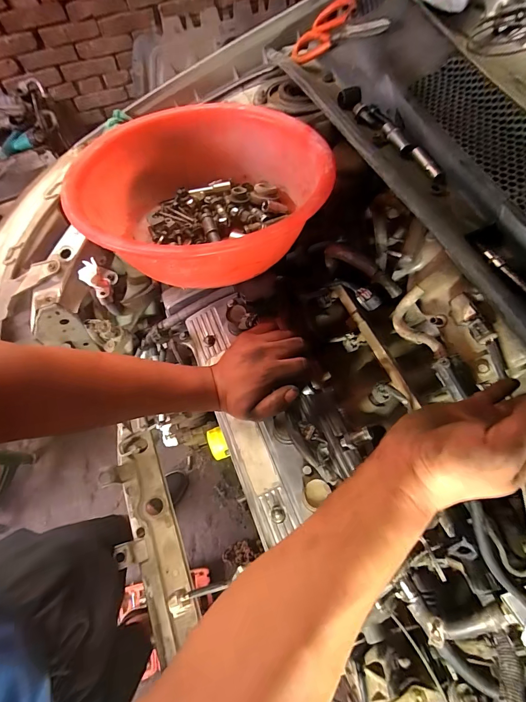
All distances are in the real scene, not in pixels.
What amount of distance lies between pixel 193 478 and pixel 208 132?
117.3cm

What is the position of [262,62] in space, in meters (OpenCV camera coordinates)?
(0.000, -0.507, 0.616)

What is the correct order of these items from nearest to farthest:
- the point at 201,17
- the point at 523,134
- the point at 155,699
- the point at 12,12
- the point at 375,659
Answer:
the point at 155,699, the point at 523,134, the point at 375,659, the point at 12,12, the point at 201,17

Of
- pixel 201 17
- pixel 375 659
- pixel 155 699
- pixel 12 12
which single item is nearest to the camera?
pixel 155 699

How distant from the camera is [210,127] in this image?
578mm

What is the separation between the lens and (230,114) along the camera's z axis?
0.57m

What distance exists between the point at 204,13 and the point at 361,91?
60.86 inches

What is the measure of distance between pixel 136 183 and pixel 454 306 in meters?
0.53

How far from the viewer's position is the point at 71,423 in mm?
324

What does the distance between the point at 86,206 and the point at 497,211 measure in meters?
0.50

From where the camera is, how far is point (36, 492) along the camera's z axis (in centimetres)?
139.3

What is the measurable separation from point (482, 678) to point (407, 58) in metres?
0.76

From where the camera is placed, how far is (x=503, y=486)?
0.25 meters

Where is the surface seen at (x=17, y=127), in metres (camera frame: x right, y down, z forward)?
(-0.874, -0.794, 1.249)

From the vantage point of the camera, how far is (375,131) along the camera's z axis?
0.42 metres

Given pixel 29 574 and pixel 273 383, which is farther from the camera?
pixel 29 574

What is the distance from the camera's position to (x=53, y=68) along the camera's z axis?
4.841 ft

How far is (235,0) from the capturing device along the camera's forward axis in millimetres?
1510

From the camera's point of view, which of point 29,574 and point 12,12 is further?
point 12,12

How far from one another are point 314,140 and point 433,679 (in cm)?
77.8

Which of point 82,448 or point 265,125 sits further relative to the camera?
point 82,448

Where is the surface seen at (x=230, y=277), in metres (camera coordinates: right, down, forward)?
(-0.044, -0.099, 0.472)

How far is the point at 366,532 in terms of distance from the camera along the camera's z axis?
0.867 ft
